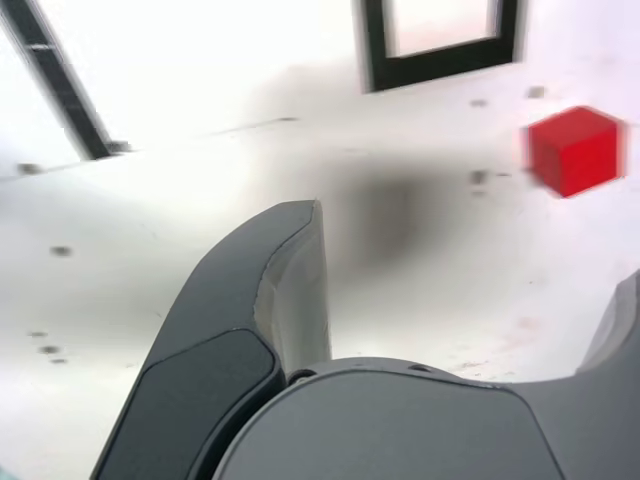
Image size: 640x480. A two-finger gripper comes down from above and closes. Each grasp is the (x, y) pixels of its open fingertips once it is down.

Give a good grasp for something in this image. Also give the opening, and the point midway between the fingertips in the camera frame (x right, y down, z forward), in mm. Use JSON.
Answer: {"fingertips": [[511, 194], [624, 95]], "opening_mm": 89, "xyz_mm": [171, -64, 268]}

